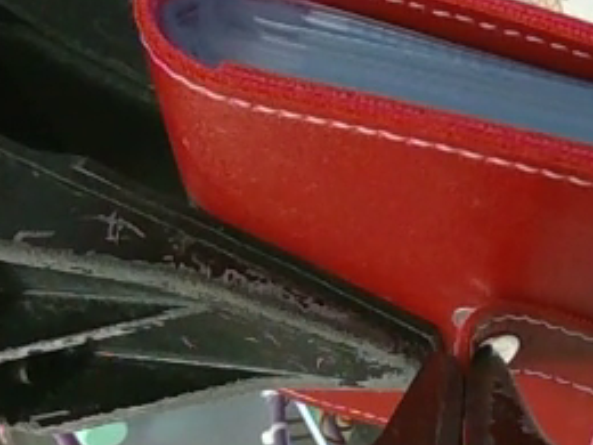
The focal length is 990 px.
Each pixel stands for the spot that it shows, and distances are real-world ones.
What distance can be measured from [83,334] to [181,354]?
0.018 m

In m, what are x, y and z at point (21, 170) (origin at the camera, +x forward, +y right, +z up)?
(0.145, -0.037, 0.007)

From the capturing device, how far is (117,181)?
149 mm

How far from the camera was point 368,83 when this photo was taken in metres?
0.117

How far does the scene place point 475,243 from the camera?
124 millimetres

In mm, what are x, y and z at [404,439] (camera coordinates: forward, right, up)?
(105, 12, -23)

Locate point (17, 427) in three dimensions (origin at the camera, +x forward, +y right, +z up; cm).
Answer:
(18.5, -4.9, -3.7)

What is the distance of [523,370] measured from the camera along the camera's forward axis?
143 mm

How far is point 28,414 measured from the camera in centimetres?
18.4

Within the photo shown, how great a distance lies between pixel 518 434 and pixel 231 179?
5.4 centimetres

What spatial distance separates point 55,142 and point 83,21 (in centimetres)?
2.2

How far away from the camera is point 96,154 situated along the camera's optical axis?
16.8cm

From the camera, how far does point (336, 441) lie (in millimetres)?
518

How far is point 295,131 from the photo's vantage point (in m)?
0.120

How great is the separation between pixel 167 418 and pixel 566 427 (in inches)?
23.32

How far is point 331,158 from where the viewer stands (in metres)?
0.123

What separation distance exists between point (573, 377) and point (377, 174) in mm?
45

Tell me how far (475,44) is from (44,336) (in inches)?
3.45
